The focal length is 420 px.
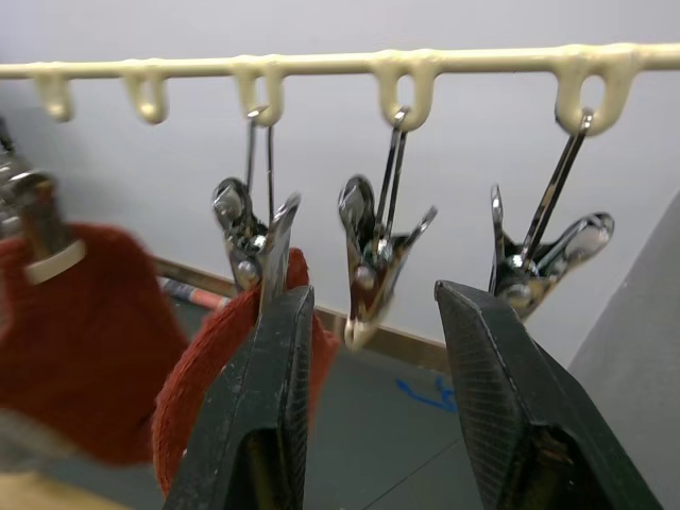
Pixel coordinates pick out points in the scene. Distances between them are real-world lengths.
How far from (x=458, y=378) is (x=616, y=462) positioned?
3.6 cm

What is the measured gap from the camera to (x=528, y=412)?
0.199ft

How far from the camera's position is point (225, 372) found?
7.0 centimetres

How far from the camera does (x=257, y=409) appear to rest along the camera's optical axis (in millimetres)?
62

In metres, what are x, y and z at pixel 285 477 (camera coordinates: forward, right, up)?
(0.063, -0.008, -0.034)

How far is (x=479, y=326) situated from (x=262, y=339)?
40mm

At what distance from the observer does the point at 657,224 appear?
0.725 metres

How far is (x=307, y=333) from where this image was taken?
3.24 inches

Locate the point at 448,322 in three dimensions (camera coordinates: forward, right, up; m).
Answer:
(0.098, 0.026, -0.016)

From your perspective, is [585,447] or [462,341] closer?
[585,447]

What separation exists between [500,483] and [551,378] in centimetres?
1.9

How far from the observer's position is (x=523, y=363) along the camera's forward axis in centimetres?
6.8

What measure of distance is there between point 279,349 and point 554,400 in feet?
0.146

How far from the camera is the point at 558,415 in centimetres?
6.0

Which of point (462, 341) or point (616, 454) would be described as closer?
point (616, 454)

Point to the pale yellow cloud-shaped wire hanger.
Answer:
(340, 64)

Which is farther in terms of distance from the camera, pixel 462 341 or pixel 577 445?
pixel 462 341

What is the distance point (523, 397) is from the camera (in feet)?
0.204
